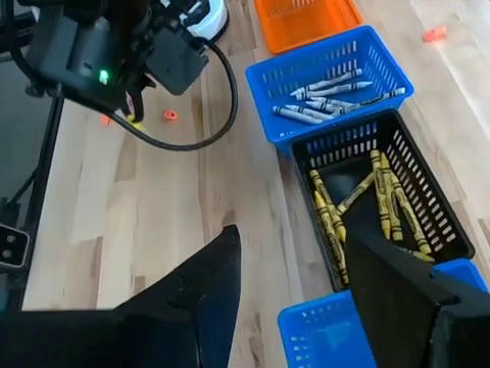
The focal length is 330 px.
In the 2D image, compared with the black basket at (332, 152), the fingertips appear lower.
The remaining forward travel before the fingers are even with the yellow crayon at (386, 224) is 19.0 cm.
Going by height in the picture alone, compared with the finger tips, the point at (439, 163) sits higher.
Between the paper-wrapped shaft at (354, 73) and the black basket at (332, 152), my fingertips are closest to the black basket.
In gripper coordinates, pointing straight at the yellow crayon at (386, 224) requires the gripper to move down.
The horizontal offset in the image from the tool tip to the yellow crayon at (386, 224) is 10.5 cm to the right.
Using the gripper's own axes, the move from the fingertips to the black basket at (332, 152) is 5.9 cm to the right, 3.7 cm down and 24.6 cm forward.
